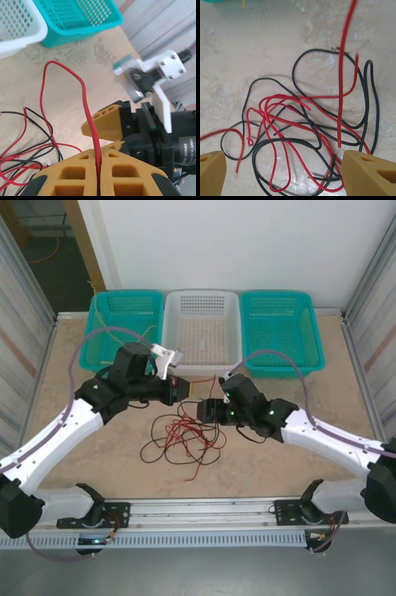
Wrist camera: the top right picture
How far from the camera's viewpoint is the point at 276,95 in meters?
0.275

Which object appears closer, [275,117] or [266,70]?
[275,117]

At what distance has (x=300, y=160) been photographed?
24.7 centimetres

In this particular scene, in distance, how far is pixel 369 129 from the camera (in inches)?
8.57

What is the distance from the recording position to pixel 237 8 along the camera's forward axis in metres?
0.359

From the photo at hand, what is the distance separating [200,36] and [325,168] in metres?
0.411

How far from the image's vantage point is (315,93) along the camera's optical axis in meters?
0.254

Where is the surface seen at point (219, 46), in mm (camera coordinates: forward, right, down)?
(370, -173, -114)

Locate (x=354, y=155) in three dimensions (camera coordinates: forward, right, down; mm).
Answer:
(86, 27, 28)

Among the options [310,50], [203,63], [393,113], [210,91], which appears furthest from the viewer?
[203,63]

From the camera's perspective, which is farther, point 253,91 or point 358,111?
point 253,91

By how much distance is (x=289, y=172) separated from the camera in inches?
10.00

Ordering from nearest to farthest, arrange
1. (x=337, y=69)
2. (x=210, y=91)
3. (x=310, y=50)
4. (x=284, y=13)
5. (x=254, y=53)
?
1. (x=337, y=69)
2. (x=310, y=50)
3. (x=284, y=13)
4. (x=254, y=53)
5. (x=210, y=91)

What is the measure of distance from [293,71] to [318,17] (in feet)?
0.294

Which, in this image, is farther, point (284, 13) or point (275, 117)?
point (284, 13)

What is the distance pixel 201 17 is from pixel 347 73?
0.403m

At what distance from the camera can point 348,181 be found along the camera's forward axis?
9.0cm

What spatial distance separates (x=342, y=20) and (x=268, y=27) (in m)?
0.132

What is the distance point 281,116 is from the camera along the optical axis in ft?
0.900

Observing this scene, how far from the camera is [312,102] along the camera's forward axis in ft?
0.811

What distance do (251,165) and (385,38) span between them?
271 mm

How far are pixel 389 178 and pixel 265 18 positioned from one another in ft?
1.039

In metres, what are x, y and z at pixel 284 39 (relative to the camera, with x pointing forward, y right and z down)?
(0.292, -0.024, -0.098)
